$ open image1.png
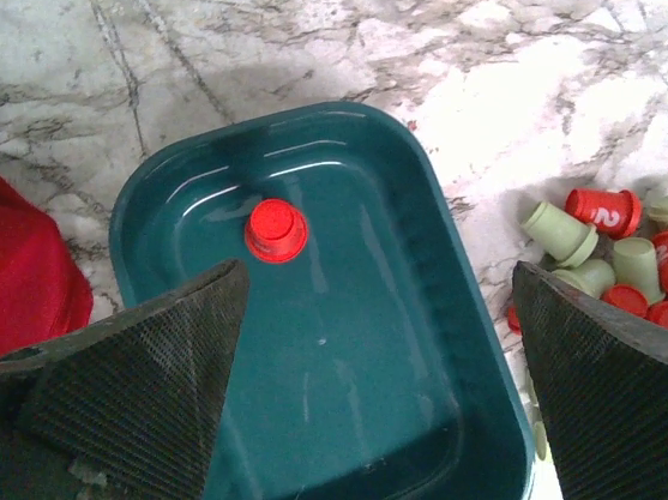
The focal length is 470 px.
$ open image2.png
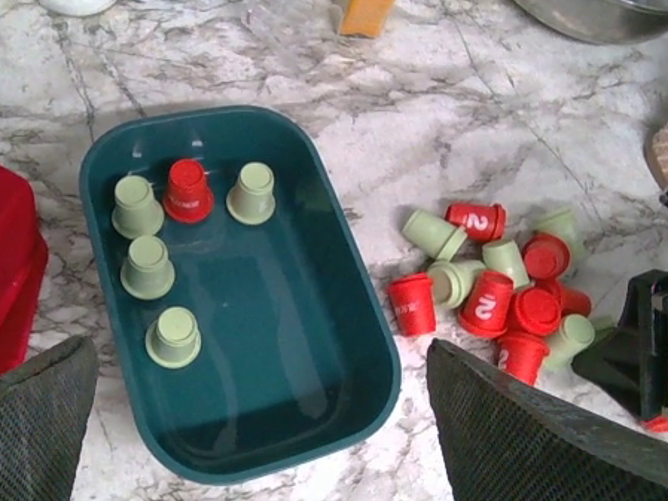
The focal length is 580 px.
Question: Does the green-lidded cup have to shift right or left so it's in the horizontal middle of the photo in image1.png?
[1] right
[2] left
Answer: [2] left

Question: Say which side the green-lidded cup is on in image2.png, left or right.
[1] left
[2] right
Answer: [1] left

